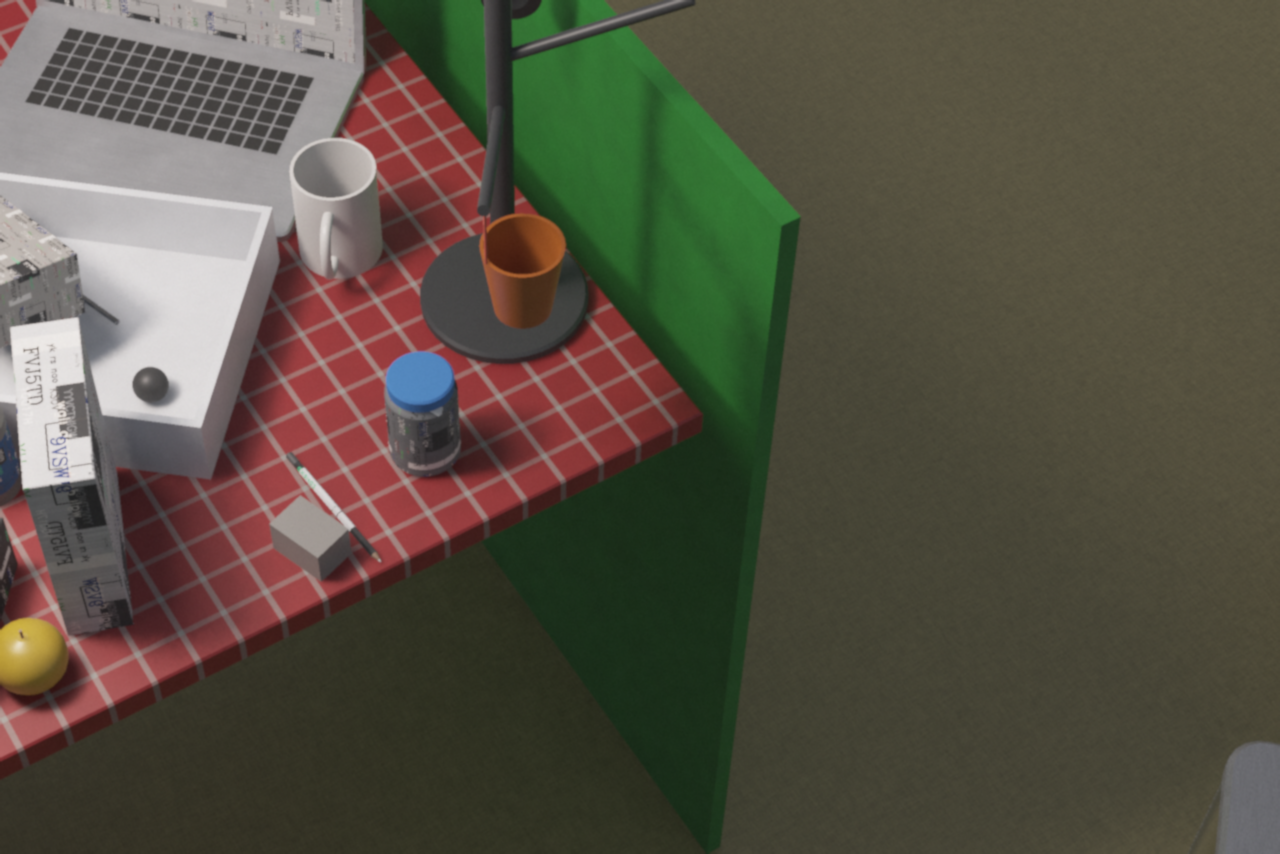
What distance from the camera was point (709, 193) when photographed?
203.2cm

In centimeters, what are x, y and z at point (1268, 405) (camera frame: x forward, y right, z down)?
(330.1, 89.7, -3.1)

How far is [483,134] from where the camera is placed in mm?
2453

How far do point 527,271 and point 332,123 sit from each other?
438 millimetres

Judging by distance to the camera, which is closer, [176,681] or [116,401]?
[176,681]

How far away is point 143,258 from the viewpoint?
7.188ft

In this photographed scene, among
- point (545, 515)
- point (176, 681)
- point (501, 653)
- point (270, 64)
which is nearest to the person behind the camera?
point (176, 681)

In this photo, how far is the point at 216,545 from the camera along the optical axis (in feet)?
6.555

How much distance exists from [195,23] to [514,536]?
88.1cm

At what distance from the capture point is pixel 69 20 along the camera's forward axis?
2.372m

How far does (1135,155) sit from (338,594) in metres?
2.001

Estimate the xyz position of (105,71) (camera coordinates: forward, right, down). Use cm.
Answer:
(232.7, -53.7, -35.7)

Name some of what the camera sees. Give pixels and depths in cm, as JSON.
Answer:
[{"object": "block", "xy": [310, 538], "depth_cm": 196.1}, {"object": "box", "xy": [70, 476], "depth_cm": 177.9}]

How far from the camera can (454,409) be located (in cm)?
199.7

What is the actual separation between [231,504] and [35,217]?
0.377 m

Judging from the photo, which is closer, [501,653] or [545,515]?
[545,515]

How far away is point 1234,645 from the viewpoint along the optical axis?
10.014 ft

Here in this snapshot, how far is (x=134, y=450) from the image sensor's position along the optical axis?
2.022 m
